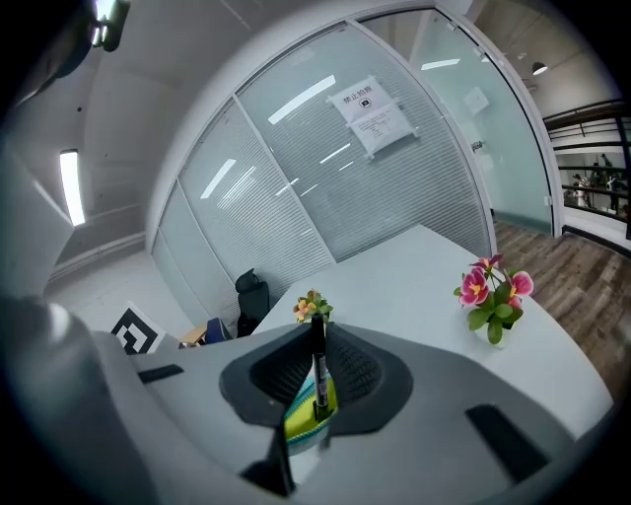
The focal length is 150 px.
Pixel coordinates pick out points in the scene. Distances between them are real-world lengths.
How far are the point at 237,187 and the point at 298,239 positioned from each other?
26.17 inches

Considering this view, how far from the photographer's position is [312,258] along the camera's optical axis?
42.40 inches

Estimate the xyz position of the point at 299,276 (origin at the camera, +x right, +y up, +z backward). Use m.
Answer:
(-0.158, -0.204, -1.154)

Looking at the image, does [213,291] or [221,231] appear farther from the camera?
[213,291]

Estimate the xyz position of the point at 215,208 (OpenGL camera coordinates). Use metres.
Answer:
(-0.958, 0.388, -1.189)

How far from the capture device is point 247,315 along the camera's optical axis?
1120mm

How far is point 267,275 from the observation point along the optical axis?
1243mm

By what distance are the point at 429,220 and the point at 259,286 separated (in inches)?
51.32

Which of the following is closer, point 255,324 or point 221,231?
point 255,324

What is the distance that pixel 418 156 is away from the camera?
0.699 meters

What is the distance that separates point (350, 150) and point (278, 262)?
3.111 ft

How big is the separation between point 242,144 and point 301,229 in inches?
32.56

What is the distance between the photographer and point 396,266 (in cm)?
55.3

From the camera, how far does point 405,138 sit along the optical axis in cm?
68.4

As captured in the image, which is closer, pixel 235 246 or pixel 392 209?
pixel 392 209

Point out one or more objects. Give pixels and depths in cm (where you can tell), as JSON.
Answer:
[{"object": "glass partition", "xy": [258, 188]}, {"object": "paper notice", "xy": [374, 117], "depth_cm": 67.5}]

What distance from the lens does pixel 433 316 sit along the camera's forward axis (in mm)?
273

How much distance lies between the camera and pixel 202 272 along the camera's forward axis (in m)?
1.546
